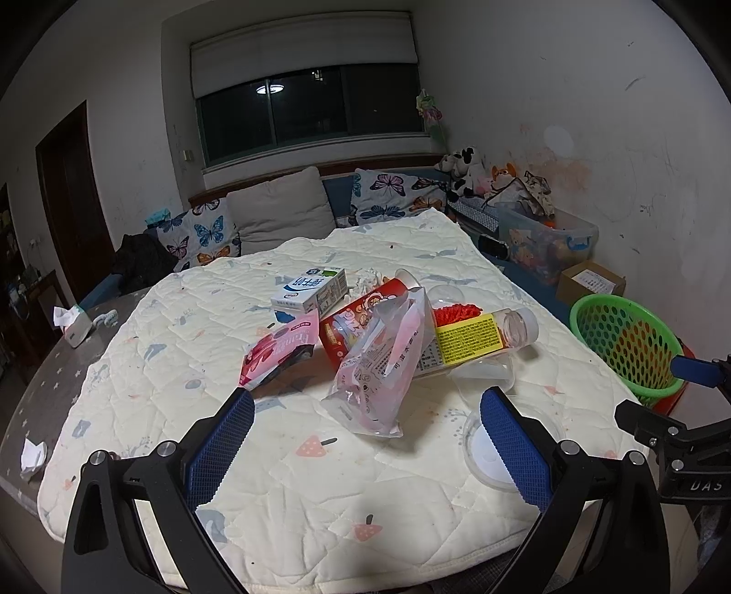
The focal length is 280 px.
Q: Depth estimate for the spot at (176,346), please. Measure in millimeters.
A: around 383 mm
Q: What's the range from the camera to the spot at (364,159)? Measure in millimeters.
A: around 1979 mm
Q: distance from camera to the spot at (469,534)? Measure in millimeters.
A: around 146 mm
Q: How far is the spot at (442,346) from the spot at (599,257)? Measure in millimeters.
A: around 1149 mm
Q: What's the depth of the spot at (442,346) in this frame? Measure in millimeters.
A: around 242 mm
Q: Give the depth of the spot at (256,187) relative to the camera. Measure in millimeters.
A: around 1517 mm
